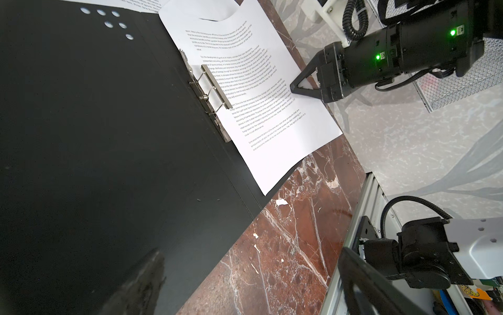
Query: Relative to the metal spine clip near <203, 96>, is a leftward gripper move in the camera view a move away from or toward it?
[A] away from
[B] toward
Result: B
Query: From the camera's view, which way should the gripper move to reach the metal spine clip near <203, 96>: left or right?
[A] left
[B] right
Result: A
